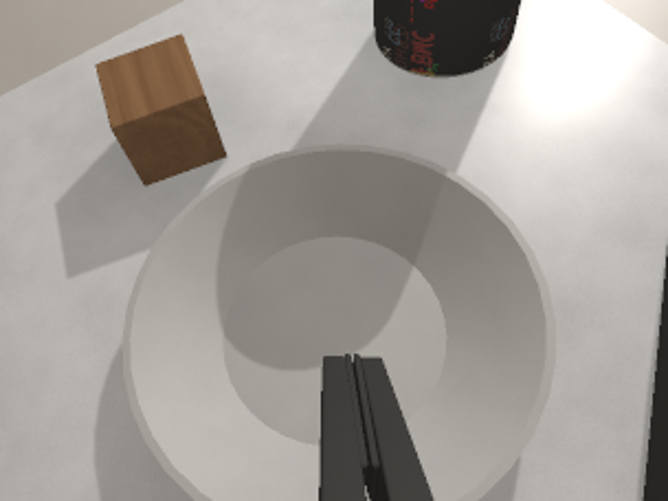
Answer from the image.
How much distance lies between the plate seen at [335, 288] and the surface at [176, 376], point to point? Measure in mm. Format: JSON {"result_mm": 69}
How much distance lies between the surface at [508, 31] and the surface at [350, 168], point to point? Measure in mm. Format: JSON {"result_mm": 102}
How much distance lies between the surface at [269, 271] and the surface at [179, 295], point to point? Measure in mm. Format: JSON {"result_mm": 37}
